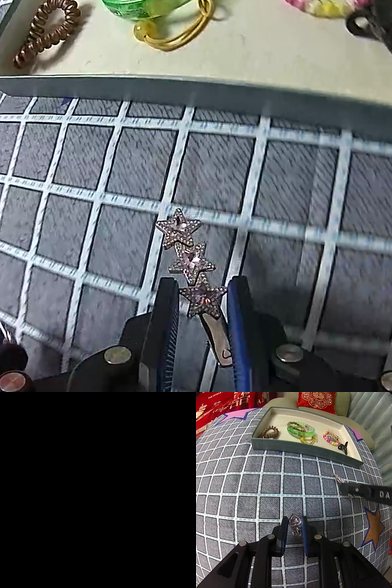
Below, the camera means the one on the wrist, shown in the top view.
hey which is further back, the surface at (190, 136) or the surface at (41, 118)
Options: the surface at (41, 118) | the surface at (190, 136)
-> the surface at (41, 118)
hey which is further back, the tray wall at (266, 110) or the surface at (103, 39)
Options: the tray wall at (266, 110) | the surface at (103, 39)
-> the surface at (103, 39)
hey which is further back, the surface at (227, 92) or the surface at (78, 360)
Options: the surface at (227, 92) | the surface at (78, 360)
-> the surface at (78, 360)
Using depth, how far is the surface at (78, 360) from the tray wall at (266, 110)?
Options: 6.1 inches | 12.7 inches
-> 6.1 inches
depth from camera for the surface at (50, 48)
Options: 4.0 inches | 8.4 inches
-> 8.4 inches
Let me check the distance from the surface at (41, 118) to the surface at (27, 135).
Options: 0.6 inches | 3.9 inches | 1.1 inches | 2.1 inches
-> 0.6 inches
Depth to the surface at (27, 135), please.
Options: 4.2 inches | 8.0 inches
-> 8.0 inches
